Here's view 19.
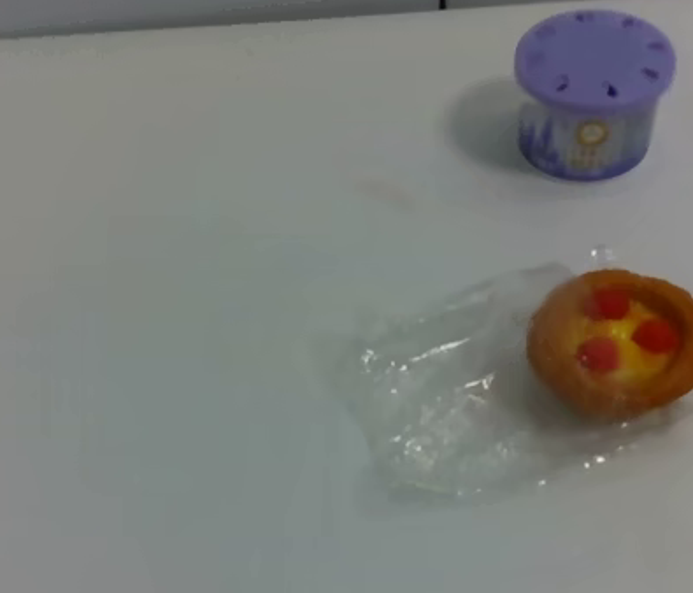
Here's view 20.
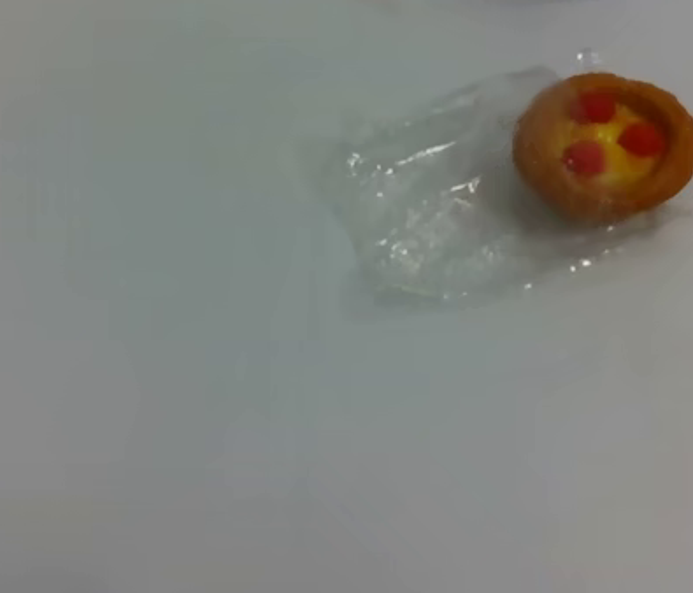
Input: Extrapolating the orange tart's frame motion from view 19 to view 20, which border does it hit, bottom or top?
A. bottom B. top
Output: B
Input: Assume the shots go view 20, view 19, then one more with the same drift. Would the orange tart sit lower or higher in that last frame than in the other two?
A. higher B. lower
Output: B
